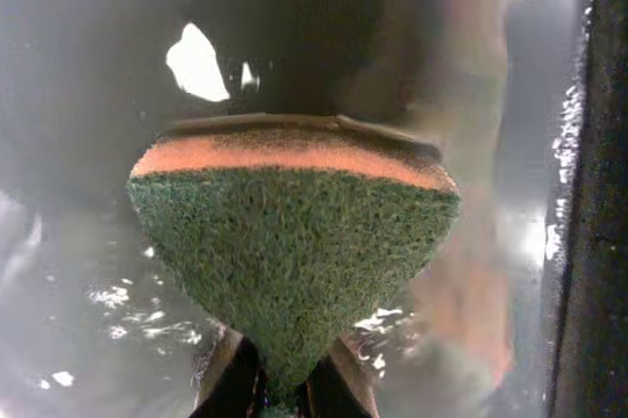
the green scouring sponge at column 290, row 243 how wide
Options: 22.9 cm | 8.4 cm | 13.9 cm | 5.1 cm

5.1 cm

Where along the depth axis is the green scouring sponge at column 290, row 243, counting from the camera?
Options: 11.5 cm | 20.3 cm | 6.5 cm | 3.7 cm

6.5 cm

